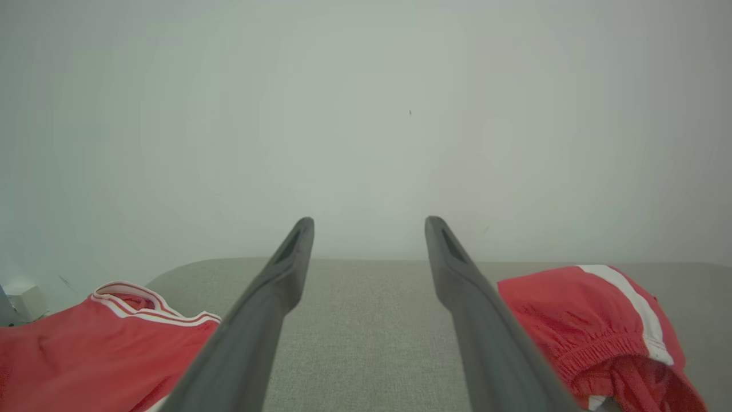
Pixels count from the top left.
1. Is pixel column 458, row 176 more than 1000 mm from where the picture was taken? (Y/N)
N
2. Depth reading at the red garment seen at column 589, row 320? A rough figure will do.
around 237 mm
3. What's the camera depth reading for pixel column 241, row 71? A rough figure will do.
around 526 mm
